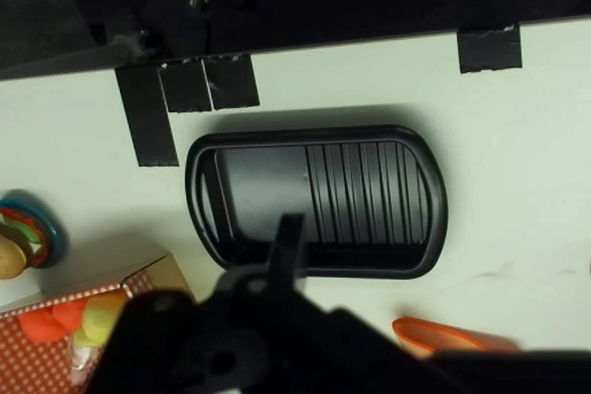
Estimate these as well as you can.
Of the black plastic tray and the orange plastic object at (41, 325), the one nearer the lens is the black plastic tray.
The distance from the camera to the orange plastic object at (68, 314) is 61.2 centimetres.
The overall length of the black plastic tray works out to 25.5 centimetres.
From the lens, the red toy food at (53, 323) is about 63.2 centimetres away.
